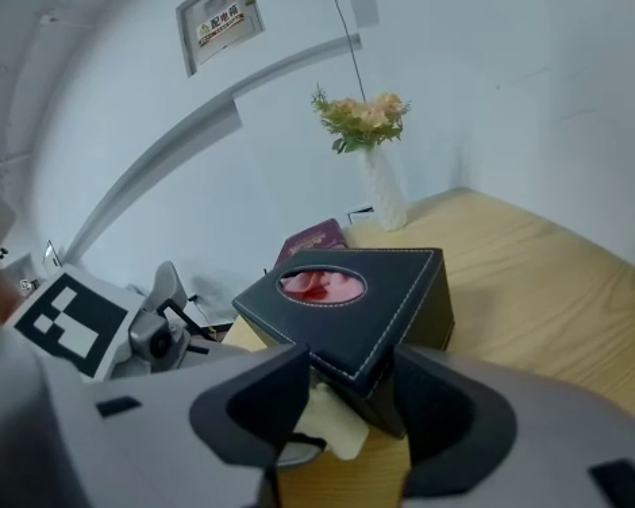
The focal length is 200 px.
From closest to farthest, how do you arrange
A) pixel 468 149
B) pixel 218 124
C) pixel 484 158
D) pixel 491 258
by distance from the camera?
pixel 491 258
pixel 484 158
pixel 468 149
pixel 218 124

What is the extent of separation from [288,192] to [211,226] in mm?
642

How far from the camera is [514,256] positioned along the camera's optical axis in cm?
19.8

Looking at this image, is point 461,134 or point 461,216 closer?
point 461,216

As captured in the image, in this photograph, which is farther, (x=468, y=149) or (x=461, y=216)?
(x=468, y=149)

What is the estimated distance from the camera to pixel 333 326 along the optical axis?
0.429ft

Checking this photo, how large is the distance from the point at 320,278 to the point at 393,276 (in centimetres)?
6.8

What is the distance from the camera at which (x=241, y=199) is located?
3.911 ft

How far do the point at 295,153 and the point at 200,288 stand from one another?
4.403 ft

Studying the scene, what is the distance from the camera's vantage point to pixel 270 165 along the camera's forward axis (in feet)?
3.24

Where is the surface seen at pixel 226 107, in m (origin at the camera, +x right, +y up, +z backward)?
(-0.533, 0.801, -0.956)

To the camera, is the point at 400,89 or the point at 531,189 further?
the point at 400,89

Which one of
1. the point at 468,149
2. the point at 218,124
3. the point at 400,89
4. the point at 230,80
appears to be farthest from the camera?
the point at 218,124

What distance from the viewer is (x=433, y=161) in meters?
0.66

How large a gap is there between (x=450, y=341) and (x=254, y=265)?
135.8cm

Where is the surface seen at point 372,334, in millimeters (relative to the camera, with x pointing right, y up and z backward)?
(31, -48, -114)

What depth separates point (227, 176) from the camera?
1.14 metres

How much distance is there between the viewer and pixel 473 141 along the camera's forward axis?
35.8cm

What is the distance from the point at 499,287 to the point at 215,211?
1.43m

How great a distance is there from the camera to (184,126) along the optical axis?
38.31 inches

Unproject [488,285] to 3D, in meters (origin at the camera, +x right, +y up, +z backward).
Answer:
(0.198, -0.040, -0.188)

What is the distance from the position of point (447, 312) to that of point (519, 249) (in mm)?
190

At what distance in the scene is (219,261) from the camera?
1.44 metres
